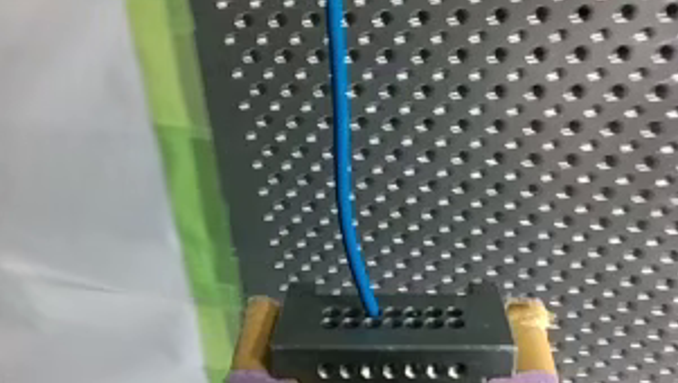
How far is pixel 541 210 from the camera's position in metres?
0.39

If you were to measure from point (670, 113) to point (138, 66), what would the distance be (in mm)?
308

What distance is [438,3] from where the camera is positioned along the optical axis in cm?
35.0

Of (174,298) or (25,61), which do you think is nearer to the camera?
(25,61)

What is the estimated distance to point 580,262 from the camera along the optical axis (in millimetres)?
407

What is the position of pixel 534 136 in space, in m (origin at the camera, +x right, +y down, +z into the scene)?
(0.108, -0.031, 0.371)

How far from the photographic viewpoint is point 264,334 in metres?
0.12

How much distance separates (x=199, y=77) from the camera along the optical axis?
0.42 m

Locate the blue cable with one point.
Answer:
(341,107)

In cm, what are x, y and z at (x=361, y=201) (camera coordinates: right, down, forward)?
(1.4, 0.6, 43.0)

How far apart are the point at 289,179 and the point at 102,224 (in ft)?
0.56

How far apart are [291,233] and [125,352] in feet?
0.76

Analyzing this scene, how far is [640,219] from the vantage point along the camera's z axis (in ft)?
1.24

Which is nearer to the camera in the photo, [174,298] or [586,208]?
[586,208]

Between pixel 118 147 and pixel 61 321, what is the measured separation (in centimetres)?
22.1

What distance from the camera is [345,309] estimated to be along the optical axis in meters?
0.12

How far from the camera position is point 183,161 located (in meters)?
0.46
